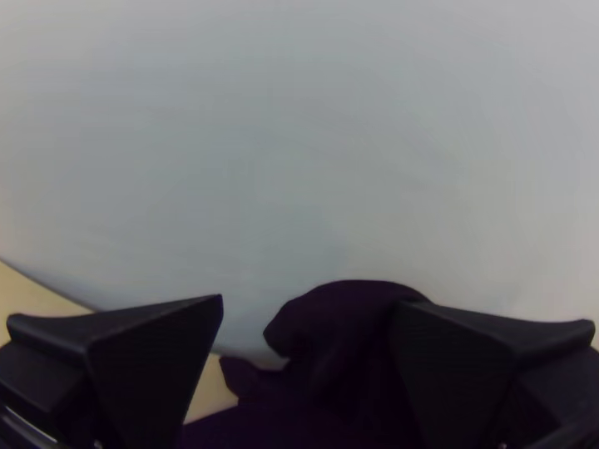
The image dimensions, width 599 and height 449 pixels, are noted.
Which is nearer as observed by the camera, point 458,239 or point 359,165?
point 359,165

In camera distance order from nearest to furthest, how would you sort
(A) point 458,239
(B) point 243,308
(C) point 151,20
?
(C) point 151,20 < (A) point 458,239 < (B) point 243,308

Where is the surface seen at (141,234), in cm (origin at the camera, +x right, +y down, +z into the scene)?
(-14.6, 0.9, 23.8)

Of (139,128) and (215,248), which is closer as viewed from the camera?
(139,128)

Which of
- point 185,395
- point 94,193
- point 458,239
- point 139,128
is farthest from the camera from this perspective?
point 458,239

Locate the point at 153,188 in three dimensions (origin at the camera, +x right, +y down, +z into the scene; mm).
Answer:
(-120, -30, 214)

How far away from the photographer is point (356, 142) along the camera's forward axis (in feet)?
0.654

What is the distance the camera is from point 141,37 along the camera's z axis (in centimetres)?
14.4

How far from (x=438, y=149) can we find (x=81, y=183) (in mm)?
307

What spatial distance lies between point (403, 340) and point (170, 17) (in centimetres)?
22.0

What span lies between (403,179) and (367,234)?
5.9 centimetres

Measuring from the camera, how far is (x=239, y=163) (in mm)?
206

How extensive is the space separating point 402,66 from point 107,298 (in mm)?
377

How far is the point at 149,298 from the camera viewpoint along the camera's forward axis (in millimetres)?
283

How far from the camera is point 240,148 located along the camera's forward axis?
20.0cm

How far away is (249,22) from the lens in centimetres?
14.8

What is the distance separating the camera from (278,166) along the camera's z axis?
209 mm

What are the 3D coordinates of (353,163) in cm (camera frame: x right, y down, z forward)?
(4.1, -4.6, 20.8)

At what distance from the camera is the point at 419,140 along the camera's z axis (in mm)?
197

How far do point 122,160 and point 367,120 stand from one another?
192 millimetres

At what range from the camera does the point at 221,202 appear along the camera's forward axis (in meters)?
0.224

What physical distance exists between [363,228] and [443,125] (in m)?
0.108

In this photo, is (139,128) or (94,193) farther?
(94,193)
